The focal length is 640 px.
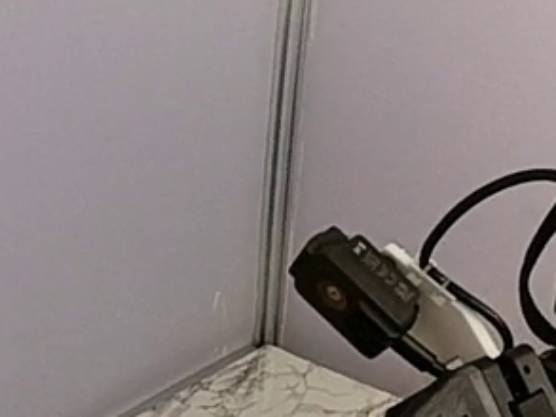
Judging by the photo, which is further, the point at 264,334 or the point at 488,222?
the point at 264,334

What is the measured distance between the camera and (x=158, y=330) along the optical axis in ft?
2.605

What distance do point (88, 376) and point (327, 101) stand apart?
0.471 m

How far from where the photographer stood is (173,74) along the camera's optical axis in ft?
2.386

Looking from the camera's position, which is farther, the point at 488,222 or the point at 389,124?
the point at 389,124

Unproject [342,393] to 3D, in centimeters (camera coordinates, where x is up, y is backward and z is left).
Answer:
(-24.3, -81.7, -8.4)

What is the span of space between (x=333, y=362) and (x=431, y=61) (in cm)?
45.1

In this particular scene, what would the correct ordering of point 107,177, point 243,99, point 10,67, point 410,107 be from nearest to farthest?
point 10,67, point 107,177, point 410,107, point 243,99

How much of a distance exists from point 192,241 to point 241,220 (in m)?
0.100

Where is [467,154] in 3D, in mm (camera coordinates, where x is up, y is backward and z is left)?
(68, -753, -229)

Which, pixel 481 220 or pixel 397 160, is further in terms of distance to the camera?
pixel 397 160

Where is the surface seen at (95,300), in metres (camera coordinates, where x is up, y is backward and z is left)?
(-0.101, -0.701, 0.207)

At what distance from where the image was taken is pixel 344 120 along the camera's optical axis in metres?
0.851

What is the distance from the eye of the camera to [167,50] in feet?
2.329

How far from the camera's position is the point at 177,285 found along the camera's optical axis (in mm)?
806

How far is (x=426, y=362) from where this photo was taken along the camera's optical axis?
25.7 cm

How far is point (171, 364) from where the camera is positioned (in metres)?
0.821

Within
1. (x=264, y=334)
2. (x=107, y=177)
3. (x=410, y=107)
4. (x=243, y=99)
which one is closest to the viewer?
(x=107, y=177)

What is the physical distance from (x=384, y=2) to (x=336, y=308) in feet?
1.997

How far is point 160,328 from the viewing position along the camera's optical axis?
79.7cm

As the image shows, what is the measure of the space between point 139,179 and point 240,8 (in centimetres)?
25.5

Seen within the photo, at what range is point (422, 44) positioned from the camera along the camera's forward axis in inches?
30.13

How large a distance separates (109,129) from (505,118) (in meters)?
0.449
